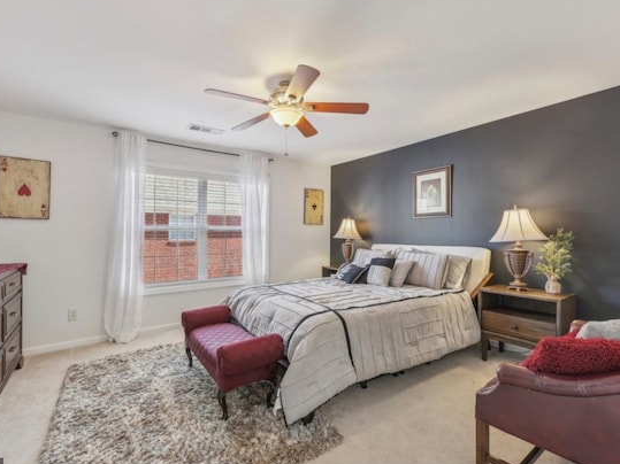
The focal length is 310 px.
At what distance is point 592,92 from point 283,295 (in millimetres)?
3189

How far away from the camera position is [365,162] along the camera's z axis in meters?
4.83

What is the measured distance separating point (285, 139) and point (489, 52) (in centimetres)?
234

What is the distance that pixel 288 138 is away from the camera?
3.85m

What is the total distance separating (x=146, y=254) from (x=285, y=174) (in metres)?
2.32

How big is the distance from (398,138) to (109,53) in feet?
10.2

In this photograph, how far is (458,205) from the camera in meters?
3.70

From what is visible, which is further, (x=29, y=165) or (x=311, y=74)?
(x=29, y=165)

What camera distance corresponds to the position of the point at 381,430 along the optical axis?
1.96 metres

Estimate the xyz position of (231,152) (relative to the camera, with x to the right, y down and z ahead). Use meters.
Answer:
(-1.11, -1.12, 4.30)

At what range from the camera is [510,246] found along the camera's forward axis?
330cm

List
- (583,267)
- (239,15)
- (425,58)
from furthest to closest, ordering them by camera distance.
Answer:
(583,267), (425,58), (239,15)

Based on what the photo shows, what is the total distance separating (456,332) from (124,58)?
3.46 meters

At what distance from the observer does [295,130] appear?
11.7 feet

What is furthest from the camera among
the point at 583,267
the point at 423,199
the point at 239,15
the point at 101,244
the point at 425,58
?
the point at 423,199

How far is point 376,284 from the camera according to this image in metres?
3.47

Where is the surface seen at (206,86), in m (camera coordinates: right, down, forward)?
(-0.85, -1.19, 2.51)

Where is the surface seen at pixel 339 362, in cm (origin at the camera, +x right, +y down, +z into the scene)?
(20, 92, 215)

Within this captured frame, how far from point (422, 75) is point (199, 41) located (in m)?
1.60

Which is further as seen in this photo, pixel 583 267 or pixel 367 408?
pixel 583 267

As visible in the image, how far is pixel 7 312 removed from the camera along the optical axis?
225 centimetres

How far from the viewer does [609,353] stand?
1.24 meters

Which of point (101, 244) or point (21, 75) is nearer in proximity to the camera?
point (21, 75)
